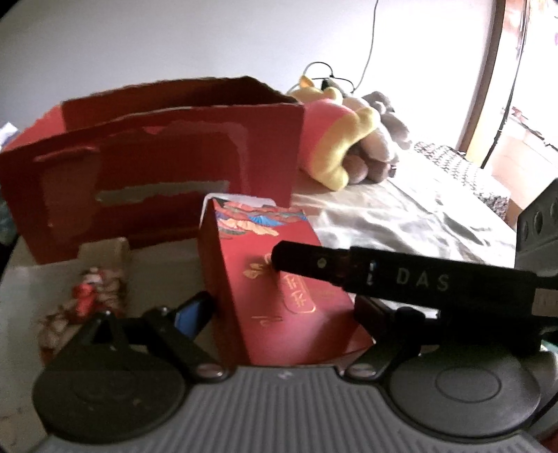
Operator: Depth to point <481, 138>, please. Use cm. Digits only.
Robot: 106.4
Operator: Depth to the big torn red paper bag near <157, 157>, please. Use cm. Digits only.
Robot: 18.1
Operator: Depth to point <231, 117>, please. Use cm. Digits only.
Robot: 18.6
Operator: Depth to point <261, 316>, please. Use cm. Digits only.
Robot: 11.6
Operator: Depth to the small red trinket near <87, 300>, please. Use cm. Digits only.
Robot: 12.5
